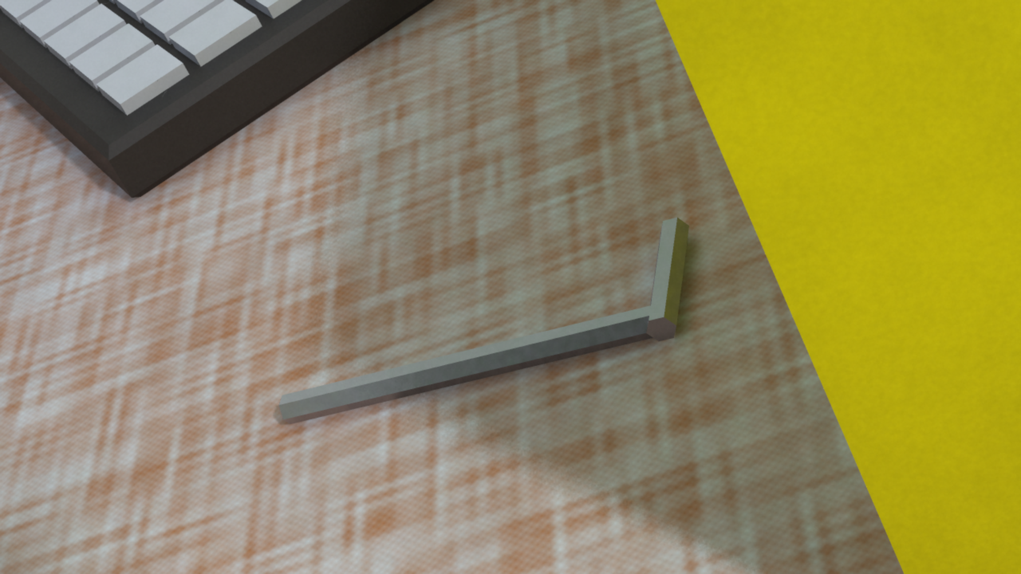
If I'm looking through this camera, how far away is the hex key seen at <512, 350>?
Approx. 15.0 inches.
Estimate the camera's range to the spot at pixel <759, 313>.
Approx. 14.5 inches.
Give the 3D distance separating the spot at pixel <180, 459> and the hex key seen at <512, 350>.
Approx. 2.6 inches.
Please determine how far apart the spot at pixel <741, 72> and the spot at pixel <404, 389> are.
Approx. 6.1 inches.
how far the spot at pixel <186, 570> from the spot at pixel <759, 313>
Approx. 4.0 inches.
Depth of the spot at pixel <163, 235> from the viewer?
Approx. 18.6 inches.
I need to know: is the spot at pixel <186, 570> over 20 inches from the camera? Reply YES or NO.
NO.
